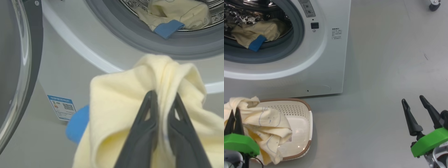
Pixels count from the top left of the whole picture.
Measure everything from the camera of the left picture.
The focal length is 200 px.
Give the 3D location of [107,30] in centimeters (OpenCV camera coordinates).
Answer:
(-0.6, -9.1, 35.5)

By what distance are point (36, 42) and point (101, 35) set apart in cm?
10.1

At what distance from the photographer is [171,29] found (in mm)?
371

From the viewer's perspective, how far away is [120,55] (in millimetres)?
387

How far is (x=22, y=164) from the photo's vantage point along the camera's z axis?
1.962 feet

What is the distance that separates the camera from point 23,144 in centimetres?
62.5

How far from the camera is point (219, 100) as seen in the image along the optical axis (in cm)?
38.3

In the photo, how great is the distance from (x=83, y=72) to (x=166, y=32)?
0.178 metres

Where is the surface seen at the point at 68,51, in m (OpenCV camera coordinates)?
(-0.074, -0.059, 0.384)

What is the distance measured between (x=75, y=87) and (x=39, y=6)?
0.619 feet

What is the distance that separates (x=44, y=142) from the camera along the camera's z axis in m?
0.621

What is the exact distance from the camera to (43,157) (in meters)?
0.600

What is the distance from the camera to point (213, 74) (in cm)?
35.8

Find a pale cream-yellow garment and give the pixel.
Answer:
(163,120)
